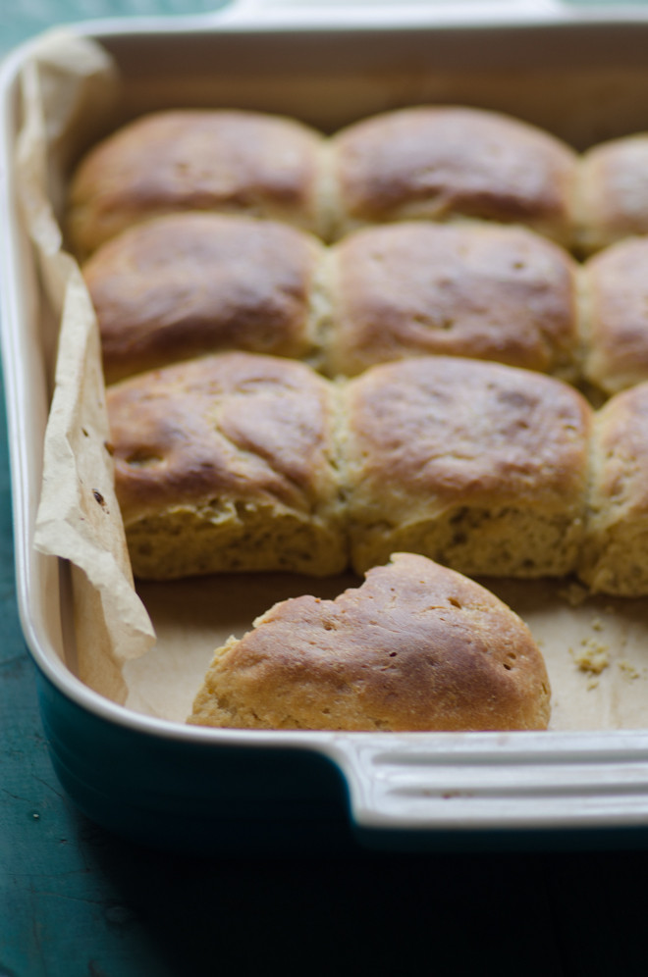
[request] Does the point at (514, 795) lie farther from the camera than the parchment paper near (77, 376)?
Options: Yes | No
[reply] No
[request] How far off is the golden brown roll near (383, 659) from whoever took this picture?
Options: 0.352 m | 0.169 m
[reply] 0.352 m
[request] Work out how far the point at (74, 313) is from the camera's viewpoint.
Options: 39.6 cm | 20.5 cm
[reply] 39.6 cm
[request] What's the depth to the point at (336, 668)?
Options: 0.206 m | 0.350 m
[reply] 0.350 m
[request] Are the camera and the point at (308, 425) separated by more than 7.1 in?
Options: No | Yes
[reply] Yes
